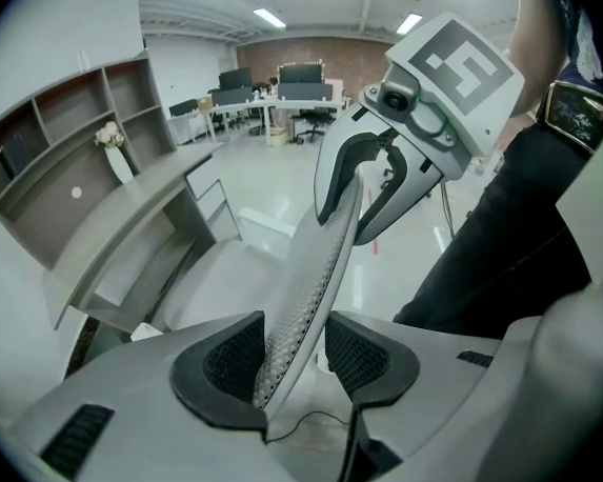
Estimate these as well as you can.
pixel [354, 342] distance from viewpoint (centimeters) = 8.3
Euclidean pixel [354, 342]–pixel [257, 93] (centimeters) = 318.2
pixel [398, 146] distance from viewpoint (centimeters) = 10.4
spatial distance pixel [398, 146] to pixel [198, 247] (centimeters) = 118.1
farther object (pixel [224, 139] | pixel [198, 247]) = pixel [224, 139]
